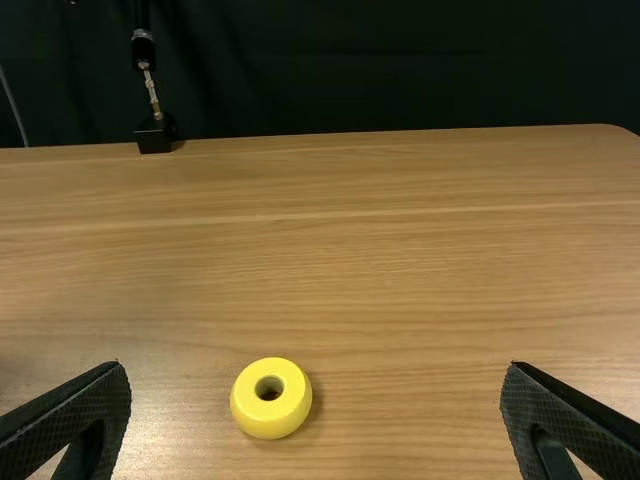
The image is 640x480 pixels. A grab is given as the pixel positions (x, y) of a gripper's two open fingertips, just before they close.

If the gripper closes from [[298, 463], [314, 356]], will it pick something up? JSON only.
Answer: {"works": false, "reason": "slips"}

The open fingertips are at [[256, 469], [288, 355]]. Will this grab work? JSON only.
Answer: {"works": true}

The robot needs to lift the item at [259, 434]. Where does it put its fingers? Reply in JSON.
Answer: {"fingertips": [[216, 419], [328, 391]]}

